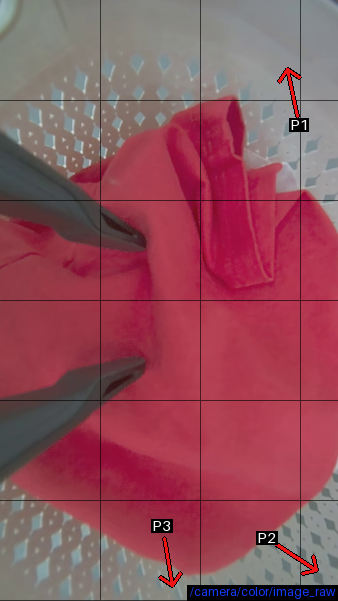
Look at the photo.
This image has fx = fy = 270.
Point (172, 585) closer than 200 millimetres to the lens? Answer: Yes
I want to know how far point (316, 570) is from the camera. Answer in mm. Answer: 123
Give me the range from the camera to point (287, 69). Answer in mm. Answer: 106
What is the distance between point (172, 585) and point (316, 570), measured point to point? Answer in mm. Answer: 74
